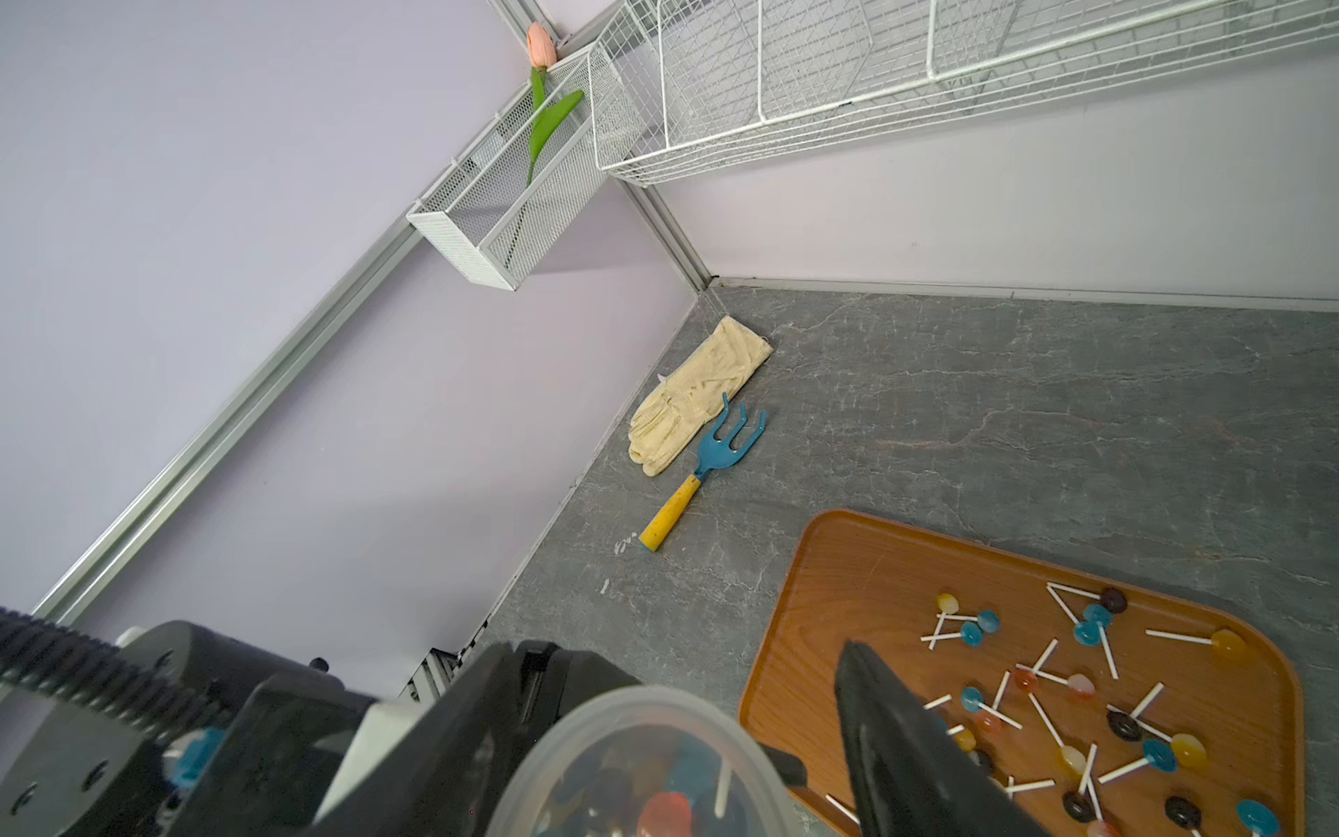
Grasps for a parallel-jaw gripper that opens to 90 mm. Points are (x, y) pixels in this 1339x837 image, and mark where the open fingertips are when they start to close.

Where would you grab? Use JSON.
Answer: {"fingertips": [[960, 727], [1002, 693]]}

